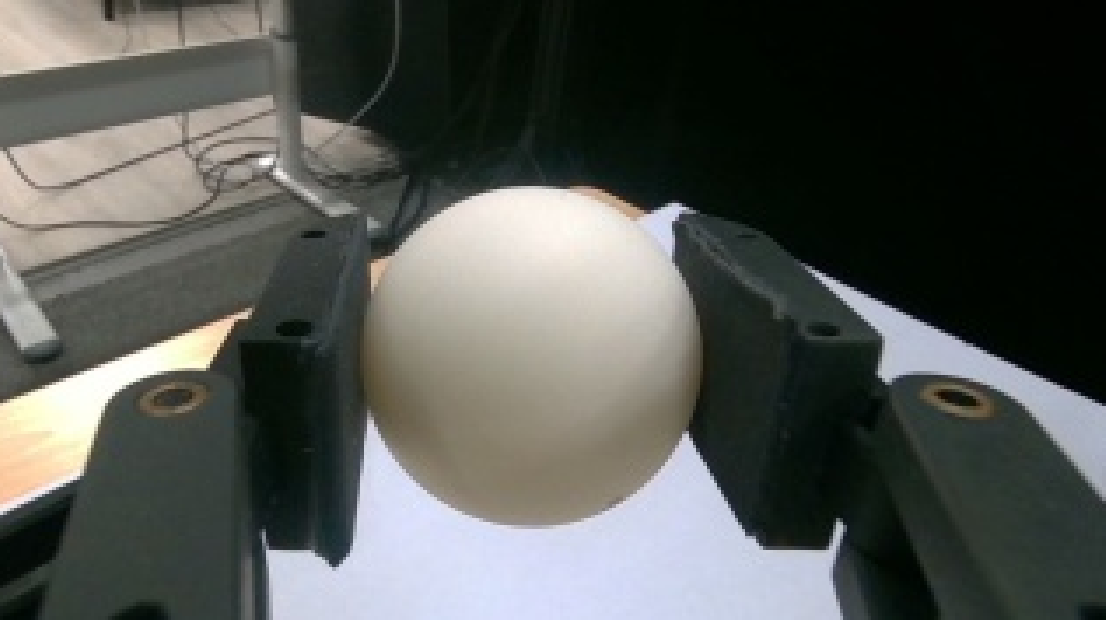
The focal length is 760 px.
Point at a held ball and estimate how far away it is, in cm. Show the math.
Position in the image: (533, 355)
Endpoints: (365, 357), (701, 357)
Span in the image = 701 - 365 = 336 px
Real span: about 4.5 cm
Distance from the camera = focal length * real span / span in the image = 760 * 4.5 / 336 = 10.2 cm
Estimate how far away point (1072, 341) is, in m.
1.062
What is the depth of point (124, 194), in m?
2.041
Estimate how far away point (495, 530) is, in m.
0.367
